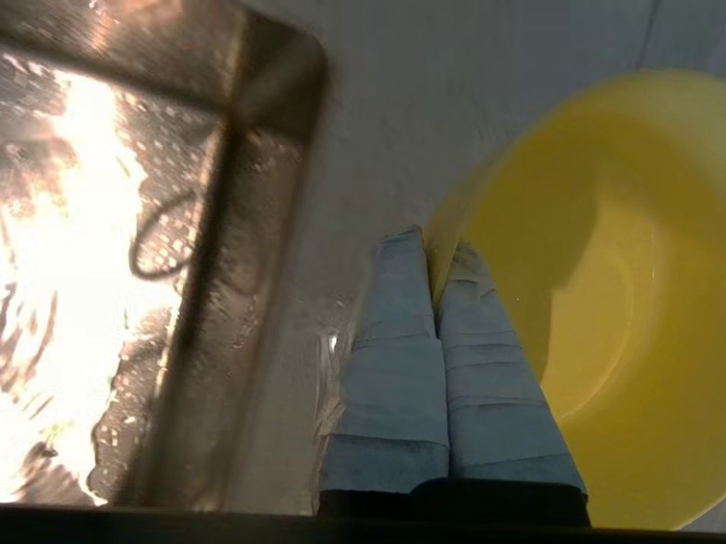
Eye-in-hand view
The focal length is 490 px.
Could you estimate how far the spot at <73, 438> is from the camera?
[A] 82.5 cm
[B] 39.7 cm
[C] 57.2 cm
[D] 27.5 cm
[B] 39.7 cm
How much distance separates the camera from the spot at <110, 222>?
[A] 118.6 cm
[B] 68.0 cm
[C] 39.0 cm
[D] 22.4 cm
[C] 39.0 cm
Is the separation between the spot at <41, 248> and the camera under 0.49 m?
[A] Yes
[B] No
[A] Yes
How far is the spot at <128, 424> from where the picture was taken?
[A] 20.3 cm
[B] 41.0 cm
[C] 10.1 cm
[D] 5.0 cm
[B] 41.0 cm
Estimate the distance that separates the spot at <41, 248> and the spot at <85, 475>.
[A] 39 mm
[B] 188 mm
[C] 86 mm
[B] 188 mm
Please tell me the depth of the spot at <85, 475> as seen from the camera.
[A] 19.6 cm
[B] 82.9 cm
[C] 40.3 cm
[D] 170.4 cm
[C] 40.3 cm
